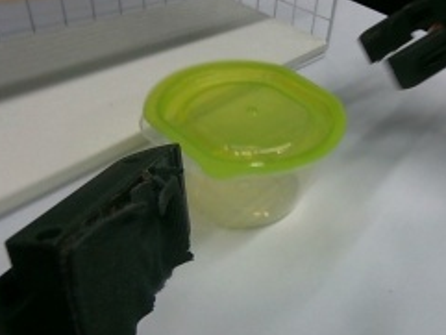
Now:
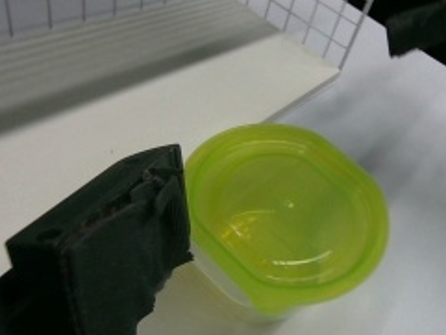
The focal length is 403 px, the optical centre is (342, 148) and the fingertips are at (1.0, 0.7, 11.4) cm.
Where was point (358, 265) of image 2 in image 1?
[313, 148]
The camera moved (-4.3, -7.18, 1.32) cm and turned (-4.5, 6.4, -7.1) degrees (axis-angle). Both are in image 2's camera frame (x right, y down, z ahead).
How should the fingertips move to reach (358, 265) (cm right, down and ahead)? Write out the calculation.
Match in image 1: (313, 148)
Lens distortion: small
Without the rotation = (313, 148) rotated by (4.5, -6.4, 7.1) degrees = (269, 110)
Shift in y = 110 − 265 = -155 px
Pixels from centre = 110 − 148 = -38 px
Depth = (focal length × move down − pixels from centre × move ahead) / shift = (403 × (-7.18) − (-38) × 1.32) / (-155) = (-2893.54 − (-50.16)) / (-155) = -2843.38 / (-155) = 18.3 cm
Right of the camera = (x − centre x) × depth / focal length = (358 − 342) × 18.3 / 403 = 0.7 cm
Down from the camera = (y − centre y) × depth / focal length = (265 − 148) × 18.3 / 403 = 5.3 cm
Offset = (right, down, depth) − fingertips = (0.7, 5.3, 18.3) − (1.0, 0.7, 11.4) = (-0.3, 4.6, 6.9) cm
Would closing now pinch that exact spot? no
